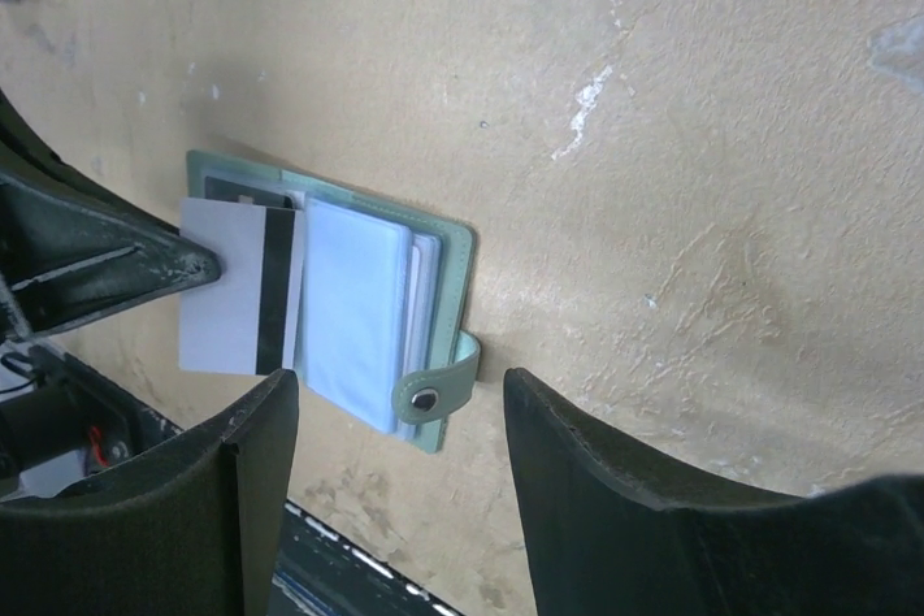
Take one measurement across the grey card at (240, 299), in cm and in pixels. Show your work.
Actual size ≈ 8.0 cm
Opposite edges: (239, 373), (242, 203)
Size in pixels = √((242 − 239)² + (373 − 203)²) = 170 px
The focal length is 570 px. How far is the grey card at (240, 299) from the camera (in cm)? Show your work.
Depth = focal length × actual size ÷ size in pixels = 570 × 8.0 ÷ 170 = 26.8 cm
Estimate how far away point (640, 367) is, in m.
0.181
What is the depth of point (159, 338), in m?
0.393
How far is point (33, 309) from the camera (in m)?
0.227
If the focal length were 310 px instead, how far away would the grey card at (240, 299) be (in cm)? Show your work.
Depth = focal length × actual size ÷ size in pixels = 310 × 8.0 ÷ 170 = 14.6 cm
